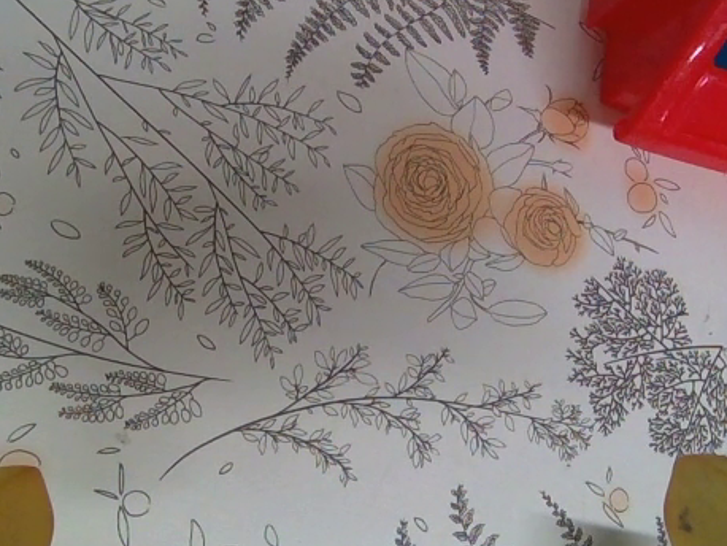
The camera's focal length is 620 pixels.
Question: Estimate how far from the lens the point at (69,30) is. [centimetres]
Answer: It's 16.8 cm away.

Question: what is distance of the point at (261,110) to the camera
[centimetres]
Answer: It's roughly 18.2 cm from the lens.

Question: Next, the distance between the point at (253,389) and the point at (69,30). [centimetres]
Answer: Estimated: 11.2 cm.

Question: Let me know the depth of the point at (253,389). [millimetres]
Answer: Approximately 170 mm.

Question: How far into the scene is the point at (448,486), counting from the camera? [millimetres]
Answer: About 182 mm from the camera.

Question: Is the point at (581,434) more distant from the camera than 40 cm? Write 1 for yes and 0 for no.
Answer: 0

